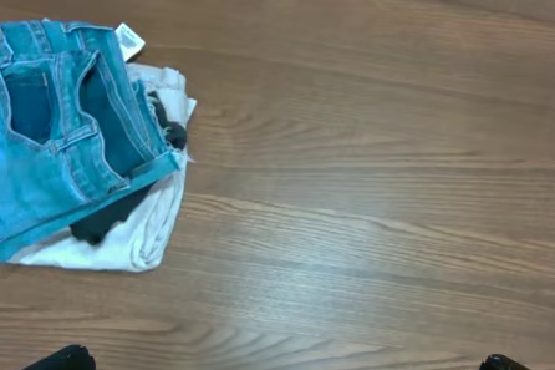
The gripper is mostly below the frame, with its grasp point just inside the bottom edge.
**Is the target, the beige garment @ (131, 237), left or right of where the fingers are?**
Left

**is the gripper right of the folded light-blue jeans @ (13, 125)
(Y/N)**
Y

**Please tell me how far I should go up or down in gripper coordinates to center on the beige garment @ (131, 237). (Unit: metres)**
0.135 m down

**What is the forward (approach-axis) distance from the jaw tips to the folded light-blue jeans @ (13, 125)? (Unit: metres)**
0.323 m

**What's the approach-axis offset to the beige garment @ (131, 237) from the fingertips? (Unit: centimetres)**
32.3 cm

